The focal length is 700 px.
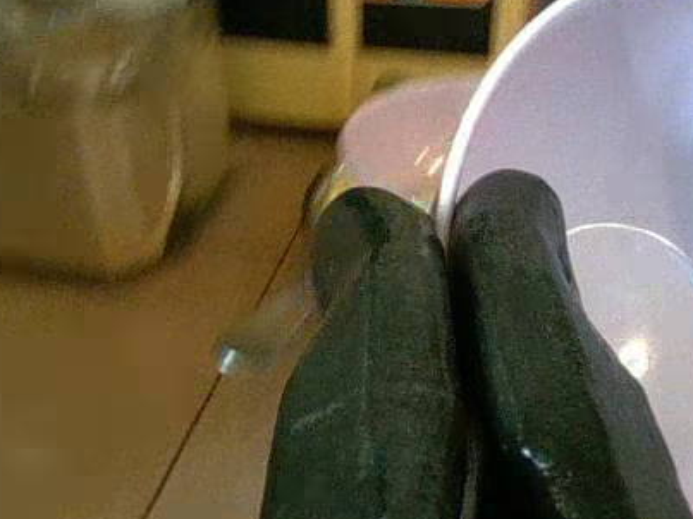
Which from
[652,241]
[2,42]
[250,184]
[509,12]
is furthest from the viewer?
[250,184]

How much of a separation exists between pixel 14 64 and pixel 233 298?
4.99 inches

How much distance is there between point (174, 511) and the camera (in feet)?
0.761

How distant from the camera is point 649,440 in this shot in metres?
0.059

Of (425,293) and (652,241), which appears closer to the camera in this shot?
(425,293)

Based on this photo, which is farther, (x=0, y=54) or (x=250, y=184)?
(x=250, y=184)

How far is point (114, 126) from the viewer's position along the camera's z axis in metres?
0.273

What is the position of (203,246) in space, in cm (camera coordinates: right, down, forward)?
(-6.9, -0.7, 34.0)

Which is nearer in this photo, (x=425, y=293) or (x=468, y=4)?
(x=425, y=293)

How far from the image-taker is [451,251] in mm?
87

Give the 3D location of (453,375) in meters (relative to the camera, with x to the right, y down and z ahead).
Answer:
(0.010, 0.011, 0.064)

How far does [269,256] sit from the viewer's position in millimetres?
333

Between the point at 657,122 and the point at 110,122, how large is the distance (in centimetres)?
20.6

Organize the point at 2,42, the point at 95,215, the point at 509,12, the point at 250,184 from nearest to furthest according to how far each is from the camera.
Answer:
the point at 2,42 < the point at 95,215 < the point at 509,12 < the point at 250,184

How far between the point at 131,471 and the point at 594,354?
0.705ft

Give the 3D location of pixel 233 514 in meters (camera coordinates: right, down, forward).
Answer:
(-0.036, 0.081, 0.230)

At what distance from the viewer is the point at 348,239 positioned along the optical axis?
0.085 m

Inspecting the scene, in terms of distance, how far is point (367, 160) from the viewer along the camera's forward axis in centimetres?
28.4

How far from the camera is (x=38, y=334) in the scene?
0.975 ft

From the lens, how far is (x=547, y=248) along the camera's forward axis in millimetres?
77

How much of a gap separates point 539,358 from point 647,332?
0.338ft

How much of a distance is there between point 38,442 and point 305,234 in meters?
0.147

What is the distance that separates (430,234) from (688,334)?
100 millimetres
